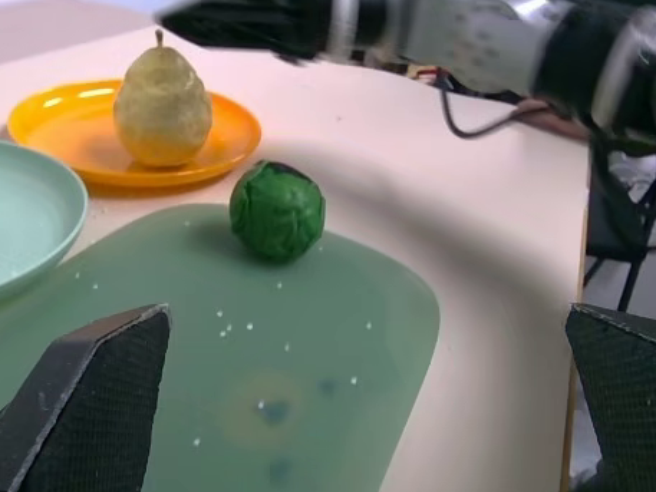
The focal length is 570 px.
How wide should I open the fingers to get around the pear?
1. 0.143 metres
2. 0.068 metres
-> 2
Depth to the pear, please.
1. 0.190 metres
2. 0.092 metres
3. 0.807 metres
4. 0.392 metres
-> 4
